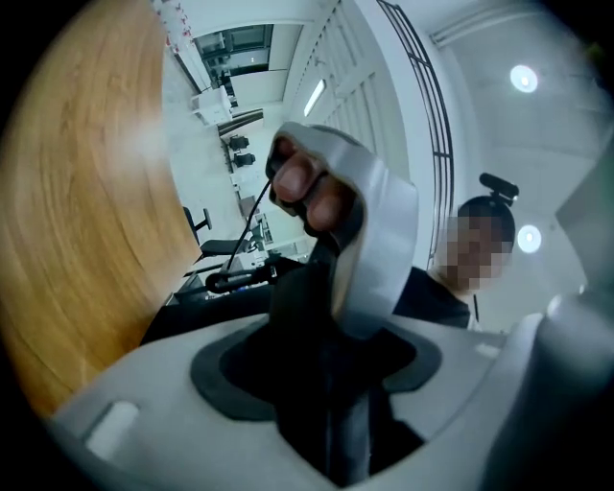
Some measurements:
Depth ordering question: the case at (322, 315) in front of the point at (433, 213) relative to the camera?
Yes
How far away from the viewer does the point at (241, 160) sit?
~4.36m
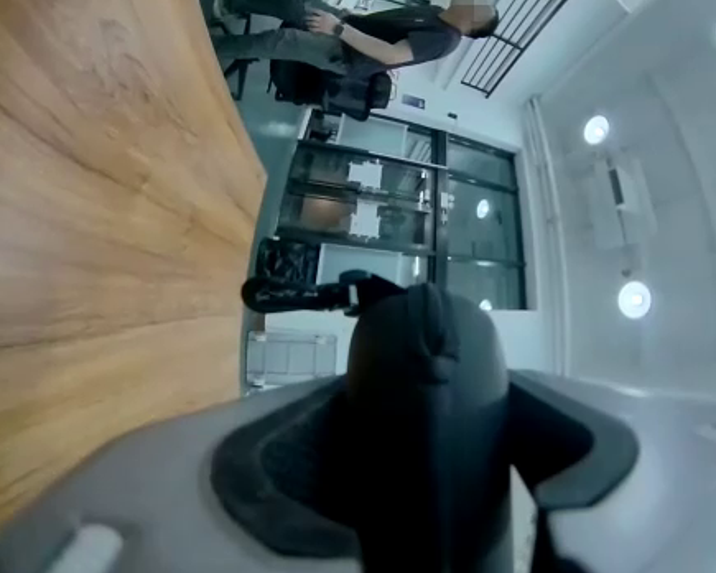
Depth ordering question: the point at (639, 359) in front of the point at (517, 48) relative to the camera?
Yes
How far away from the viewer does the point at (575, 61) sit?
~2.05m
